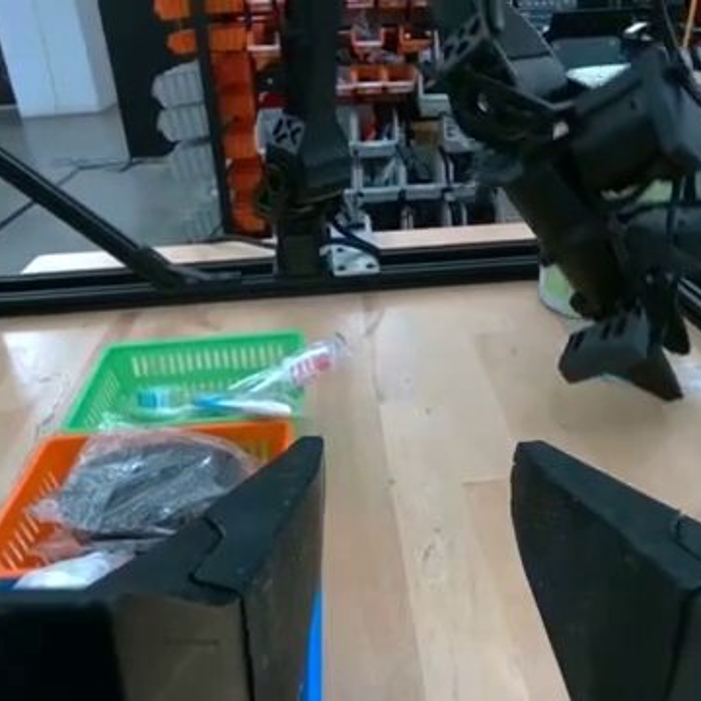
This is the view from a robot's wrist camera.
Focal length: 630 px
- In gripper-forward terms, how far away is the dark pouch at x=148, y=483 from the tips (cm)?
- Approx. 18.9 centimeters.
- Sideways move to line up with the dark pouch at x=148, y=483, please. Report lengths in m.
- About 0.118 meters left.
